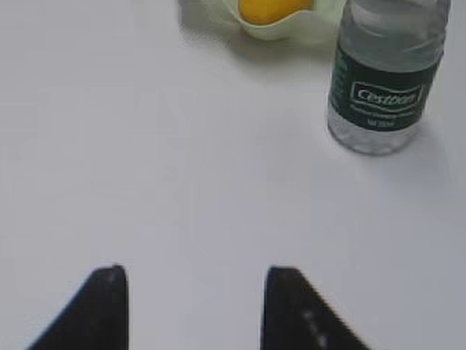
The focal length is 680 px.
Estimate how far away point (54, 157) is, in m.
0.460
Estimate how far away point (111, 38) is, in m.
0.547
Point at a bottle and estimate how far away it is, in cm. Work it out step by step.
Position in the image: (392, 33)
Opposite edges: (343, 15), (444, 30)
Size in pixels = sqrt((444 - 343)**2 + (30 - 15)**2) = 102 px
Physical size ~ 5.7 cm
Distance from the camera = focal length * physical size / size in pixels = 680 * 5.7 / 102 = 38.0 cm
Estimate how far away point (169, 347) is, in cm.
36.5
